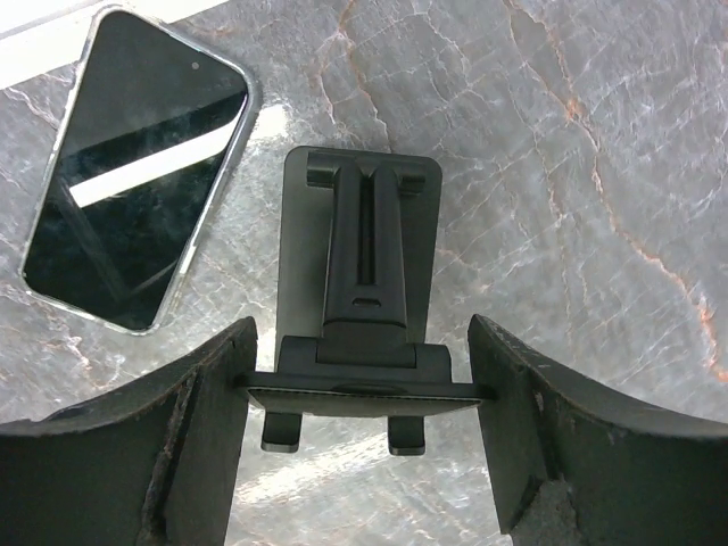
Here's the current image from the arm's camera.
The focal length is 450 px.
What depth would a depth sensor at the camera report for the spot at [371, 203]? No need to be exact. It's 17 cm away.
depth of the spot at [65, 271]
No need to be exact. 22 cm, roughly.
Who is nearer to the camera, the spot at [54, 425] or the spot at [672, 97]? Pretty sure it's the spot at [54, 425].
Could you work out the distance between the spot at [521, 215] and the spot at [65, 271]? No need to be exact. Around 24 cm, point to point.
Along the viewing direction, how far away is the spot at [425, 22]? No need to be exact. Somewhere near 21 cm.
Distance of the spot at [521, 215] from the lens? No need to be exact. About 25 cm.
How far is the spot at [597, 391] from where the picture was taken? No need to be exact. The depth is 9 cm.
